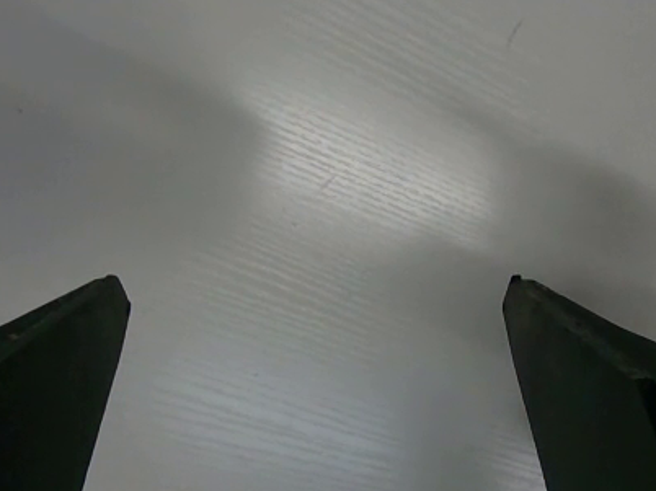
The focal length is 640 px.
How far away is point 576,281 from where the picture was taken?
1.098 feet

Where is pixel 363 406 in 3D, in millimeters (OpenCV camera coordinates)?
(17, 79, 319)

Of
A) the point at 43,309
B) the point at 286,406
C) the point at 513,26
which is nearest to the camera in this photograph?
the point at 43,309

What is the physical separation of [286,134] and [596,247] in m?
0.18

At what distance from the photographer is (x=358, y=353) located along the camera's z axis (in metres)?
0.31

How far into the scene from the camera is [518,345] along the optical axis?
5.56 inches

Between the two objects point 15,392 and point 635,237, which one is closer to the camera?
point 15,392

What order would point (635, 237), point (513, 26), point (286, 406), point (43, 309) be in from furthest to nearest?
point (635, 237)
point (286, 406)
point (513, 26)
point (43, 309)

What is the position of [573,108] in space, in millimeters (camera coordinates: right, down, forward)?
(119, -67, 304)

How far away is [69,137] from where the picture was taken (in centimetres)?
24.6

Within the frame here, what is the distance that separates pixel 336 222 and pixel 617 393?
0.20m

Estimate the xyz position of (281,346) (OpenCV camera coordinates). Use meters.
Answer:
(-0.021, 0.046, 0.297)

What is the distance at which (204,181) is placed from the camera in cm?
26.5

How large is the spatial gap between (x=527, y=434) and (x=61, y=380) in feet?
0.97

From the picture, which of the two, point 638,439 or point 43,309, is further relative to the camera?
point 43,309

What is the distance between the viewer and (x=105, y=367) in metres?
0.14

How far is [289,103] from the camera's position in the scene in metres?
0.27

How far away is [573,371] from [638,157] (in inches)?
10.02

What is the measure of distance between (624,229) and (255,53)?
0.21m

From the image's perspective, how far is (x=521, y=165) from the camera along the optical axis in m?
0.30

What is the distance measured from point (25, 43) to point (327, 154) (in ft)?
0.41

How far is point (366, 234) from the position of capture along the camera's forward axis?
0.29 meters

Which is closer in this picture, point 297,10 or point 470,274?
point 297,10
